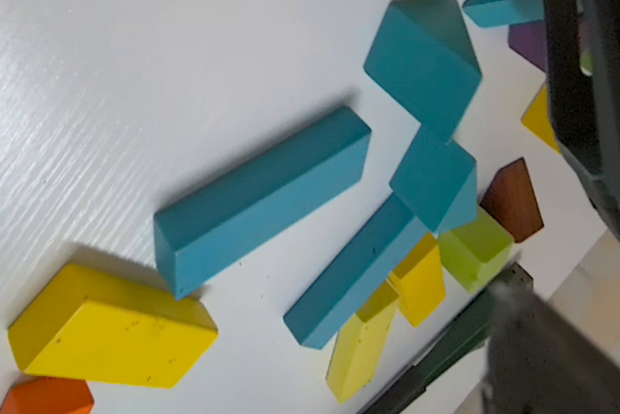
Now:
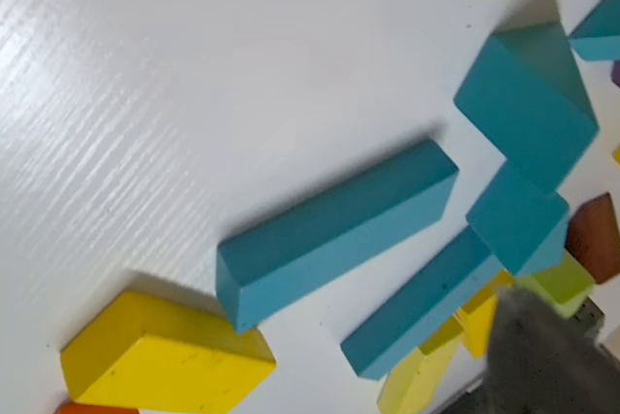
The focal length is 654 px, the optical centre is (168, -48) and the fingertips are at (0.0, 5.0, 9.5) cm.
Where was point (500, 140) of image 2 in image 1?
[412, 106]
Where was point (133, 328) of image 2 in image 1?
[75, 295]
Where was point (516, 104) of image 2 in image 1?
[422, 70]
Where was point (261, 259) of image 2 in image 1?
[195, 225]
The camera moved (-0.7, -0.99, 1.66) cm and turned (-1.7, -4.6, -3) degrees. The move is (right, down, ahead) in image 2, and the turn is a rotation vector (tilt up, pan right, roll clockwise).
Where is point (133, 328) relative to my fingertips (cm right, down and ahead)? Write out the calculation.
Match in image 1: (75, 295)
Lens distortion: small
Without the rotation = (75, 295) rotated by (1.7, 4.6, 3) degrees = (112, 264)
Parallax in y = 264 − 328 = -64 px
Pixels from centre = 264 − (-48) = 312 px
Depth = (focal length × move down − pixels from centre × move ahead) / parallax = (654 × (-0.99) − 312 × 1.66) / (-64) = (-647.46 − 517.92) / (-64) = -1165.38 / (-64) = 18.2 cm
Right of the camera ≈ -1.0 cm
Down from the camera ≈ 9.8 cm
From the fingertips = (right, down, depth) − fingertips = (-1.0, 9.8, 18.2) − (0.0, 5.0, 9.5) = (-1.0, 4.8, 8.7) cm
Would the fingertips close on that exact spot? no
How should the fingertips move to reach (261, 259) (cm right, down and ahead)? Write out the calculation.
Match in image 1: (195, 225)
Lens distortion: small
Without the rotation = (195, 225) rotated by (1.7, 4.6, 3) degrees = (233, 206)
Parallax in y = 206 − 259 = -53 px
Pixels from centre = 206 − (-48) = 254 px
Depth = (focal length × move down − pixels from centre × move ahead) / parallax = (654 × (-0.99) − 254 × 1.66) / (-53) = (-647.46 − 421.64) / (-53) = -1069.1 / (-53) = 20.2 cm
Right of the camera ≈ 2.9 cm
Down from the camera ≈ 8.8 cm
From the fingertips = (right, down, depth) − fingertips = (2.9, 8.8, 20.2) − (0.0, 5.0, 9.5) = (2.9, 3.8, 10.7) cm
Would the fingertips close on that exact spot? no
